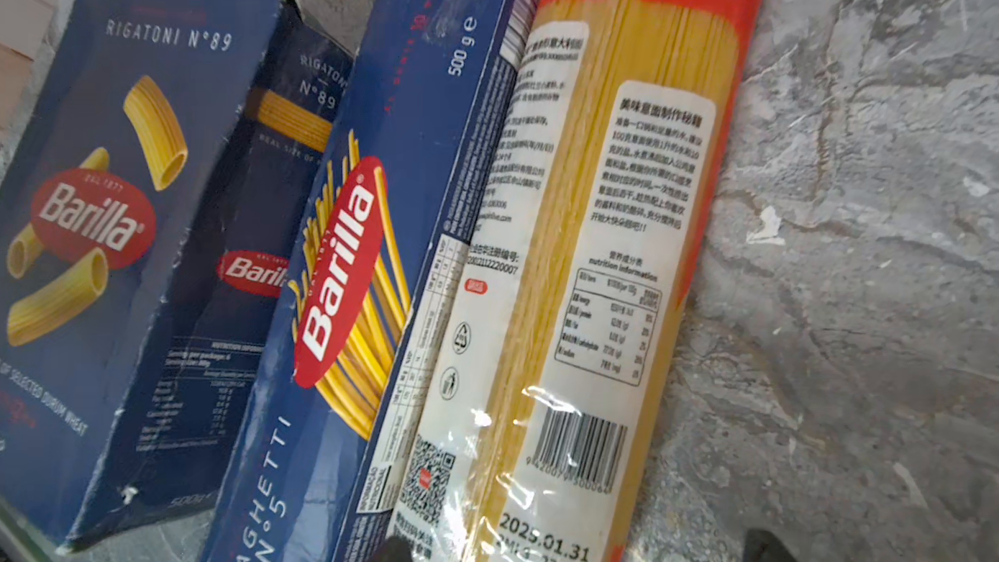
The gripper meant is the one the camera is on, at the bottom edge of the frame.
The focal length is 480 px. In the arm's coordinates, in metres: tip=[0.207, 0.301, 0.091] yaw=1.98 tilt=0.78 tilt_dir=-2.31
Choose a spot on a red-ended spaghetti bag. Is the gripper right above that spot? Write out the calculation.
Red-ended spaghetti bag: at (615, 237)
Where the gripper would land: (651, 494)
Gap right in the image ≈ -0.002 m
Gap up in the image ≈ 0.078 m
Image right, in the arm's axes = (cos(yaw), sin(yaw)) = (cos(1.98), sin(1.98)) = (-0.398, 0.917)
Image up, in the arm's axes = (-sin(yaw), cos(yaw)) = (-0.917, -0.398)
Move = gap right · image right + gap up · image up = -0.002 · (-0.398, 0.917) + 0.078 · (-0.917, -0.398) = (-0.071, -0.033) m
Goal = tip + move = (0.207, 0.301) + (-0.071, -0.033) = (0.136, 0.268) m
Distance to move = √((-0.071)² + (-0.033)²) = 0.078 m
Lined up (within 0.02 m)? 0.078 ≥ 0.02, so no
